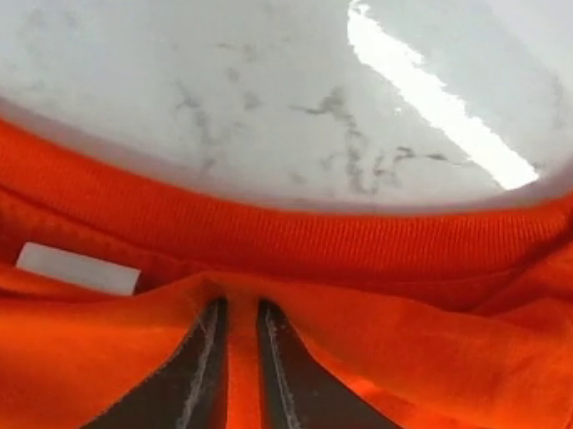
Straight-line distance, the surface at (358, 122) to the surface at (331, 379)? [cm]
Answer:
5.9 cm
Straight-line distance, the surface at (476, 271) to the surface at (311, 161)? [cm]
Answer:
4.5 cm
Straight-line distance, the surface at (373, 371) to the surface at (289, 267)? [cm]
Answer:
2.9 cm
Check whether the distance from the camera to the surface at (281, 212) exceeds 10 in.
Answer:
nope
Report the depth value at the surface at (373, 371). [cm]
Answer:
14.1 cm
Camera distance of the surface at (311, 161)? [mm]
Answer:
140 mm
